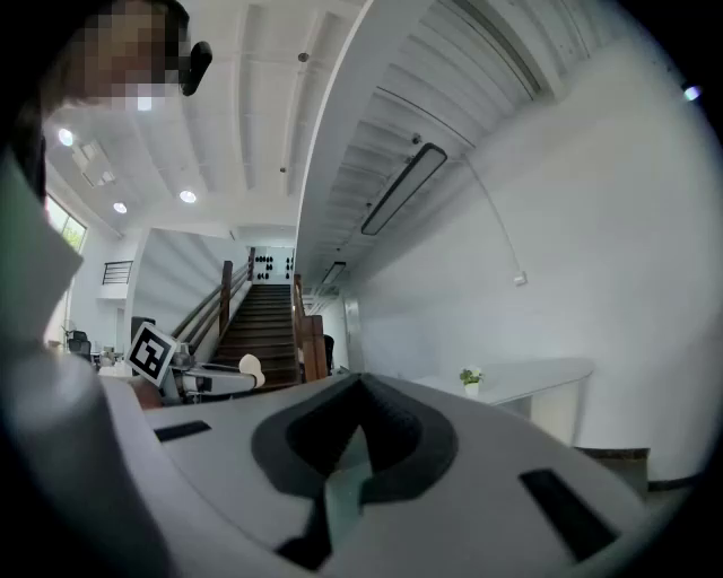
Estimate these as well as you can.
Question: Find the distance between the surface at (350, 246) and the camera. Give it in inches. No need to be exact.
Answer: About 119 in.

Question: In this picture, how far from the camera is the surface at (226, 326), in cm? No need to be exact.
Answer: About 250 cm.

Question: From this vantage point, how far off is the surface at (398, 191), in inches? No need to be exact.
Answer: About 53 in.

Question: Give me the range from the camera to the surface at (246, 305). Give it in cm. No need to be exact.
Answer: About 347 cm.

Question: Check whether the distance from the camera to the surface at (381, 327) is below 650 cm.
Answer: Yes.

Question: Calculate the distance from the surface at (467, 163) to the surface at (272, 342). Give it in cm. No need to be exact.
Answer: About 358 cm.

